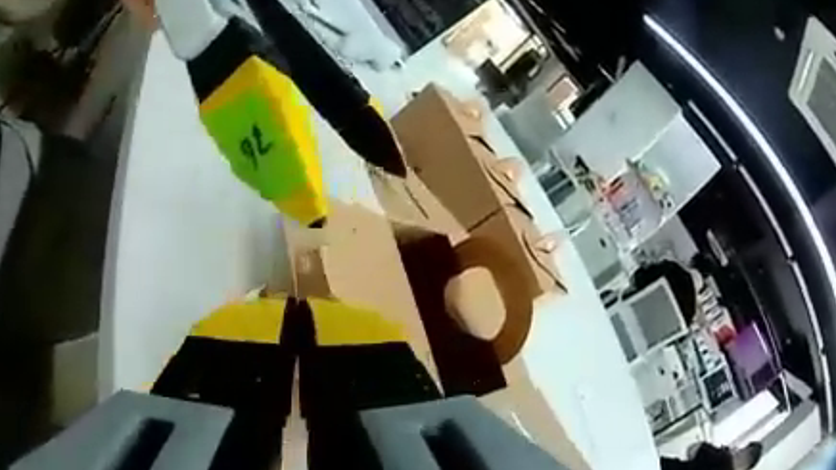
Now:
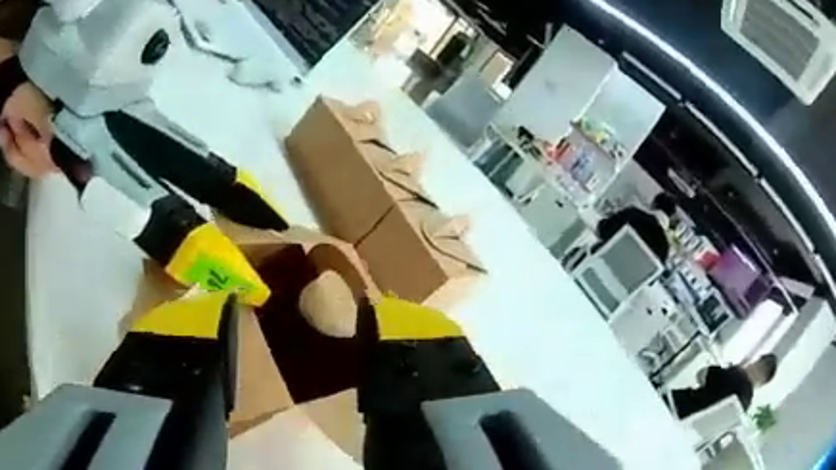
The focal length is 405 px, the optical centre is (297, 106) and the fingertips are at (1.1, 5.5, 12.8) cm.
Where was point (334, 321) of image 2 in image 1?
[480, 322]
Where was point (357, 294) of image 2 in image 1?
[505, 295]
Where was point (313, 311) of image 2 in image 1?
[460, 307]
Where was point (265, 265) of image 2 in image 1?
[408, 244]
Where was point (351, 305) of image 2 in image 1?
[499, 308]
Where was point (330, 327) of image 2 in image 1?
[475, 328]
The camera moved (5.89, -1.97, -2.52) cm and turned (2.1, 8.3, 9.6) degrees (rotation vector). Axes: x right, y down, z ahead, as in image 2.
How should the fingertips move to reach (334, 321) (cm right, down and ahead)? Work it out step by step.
In image 1: (480, 322)
Lens distortion: too large to triangulate
Estimated depth ≈ 18.5 cm
Right of the camera ≈ 1.9 cm
Down from the camera ≈ 10.9 cm
From the fingertips = (right, down, depth) - fingertips = (1.9, 10.9, 18.5) - (1.1, 5.5, 12.8) = (0.8, 5.4, 5.7) cm
Between the fingers? no
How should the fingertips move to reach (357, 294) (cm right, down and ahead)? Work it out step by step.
In image 1: (505, 295)
Lens distortion: too large to triangulate
Estimated depth ≈ 19.4 cm
Right of the camera ≈ 3.1 cm
Down from the camera ≈ 9.8 cm
From the fingertips = (right, down, depth) - fingertips = (3.1, 9.8, 19.4) - (1.1, 5.5, 12.8) = (2.0, 4.3, 6.6) cm
Between the fingers? no
